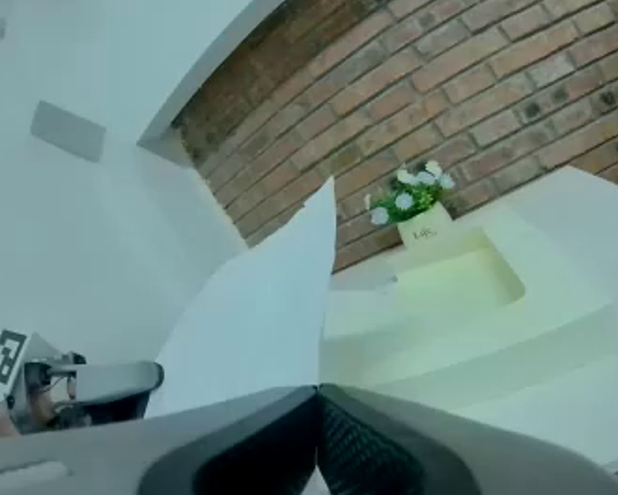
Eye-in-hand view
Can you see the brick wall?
yes
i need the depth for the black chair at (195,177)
I don't see the black chair anywhere in the frame.
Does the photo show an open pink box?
no
